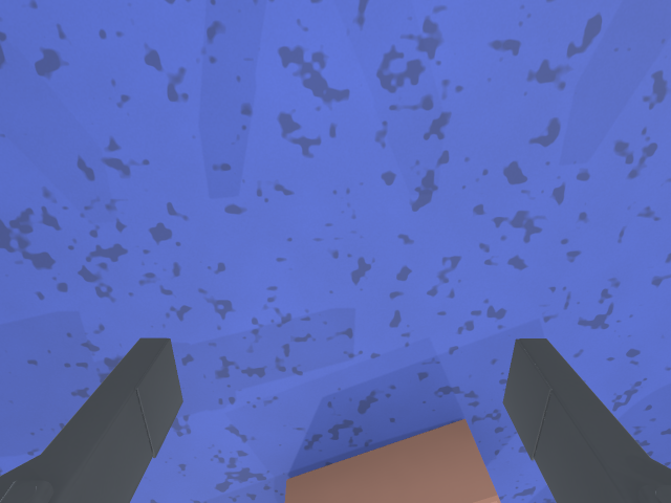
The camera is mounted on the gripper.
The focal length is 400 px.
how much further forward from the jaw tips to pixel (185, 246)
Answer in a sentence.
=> The forward offset of pixel (185, 246) from the gripper's fingertips along the approach axis is 3.6 centimetres.
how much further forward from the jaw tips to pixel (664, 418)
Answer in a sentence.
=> The forward offset of pixel (664, 418) from the gripper's fingertips along the approach axis is 4.9 centimetres.
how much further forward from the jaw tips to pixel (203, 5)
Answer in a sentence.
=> The forward offset of pixel (203, 5) from the gripper's fingertips along the approach axis is 3.6 centimetres.
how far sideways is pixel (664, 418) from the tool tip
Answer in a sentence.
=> The left-right offset of pixel (664, 418) with respect to the end effector is 15.3 centimetres to the right.
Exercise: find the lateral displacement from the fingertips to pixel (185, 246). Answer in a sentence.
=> The sideways correction needed to align the end effector with pixel (185, 246) is 5.6 centimetres to the left.
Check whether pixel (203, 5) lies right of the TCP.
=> Nope
